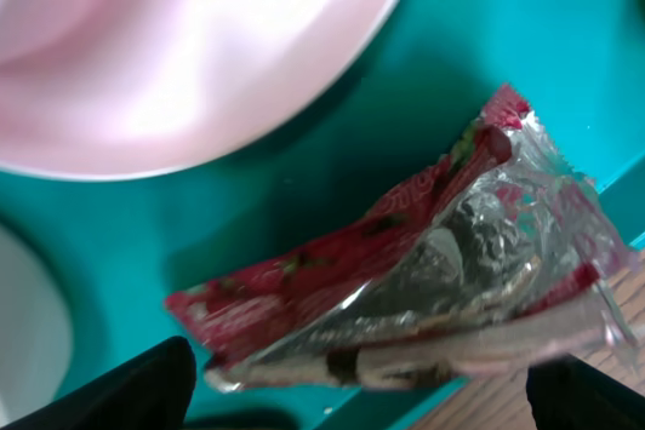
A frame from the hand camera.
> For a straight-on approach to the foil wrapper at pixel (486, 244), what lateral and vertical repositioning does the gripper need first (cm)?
Relative to where the gripper currently aims, the foil wrapper at pixel (486, 244) lies 2.9 cm right and 2.7 cm up.
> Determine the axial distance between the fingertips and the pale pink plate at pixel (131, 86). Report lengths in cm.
Ignoring sideways offset, the pale pink plate is ahead of the fingertips along the approach axis by 4.5 cm.
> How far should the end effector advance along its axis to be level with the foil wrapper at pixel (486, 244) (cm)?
In the gripper's forward direction, the gap from the tips to the foil wrapper at pixel (486, 244) measures 0.8 cm.
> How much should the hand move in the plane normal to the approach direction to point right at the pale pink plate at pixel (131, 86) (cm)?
Aligning the claw with the pale pink plate at pixel (131, 86) in the gripper's own frame takes 6.4 cm left and 5.7 cm up.
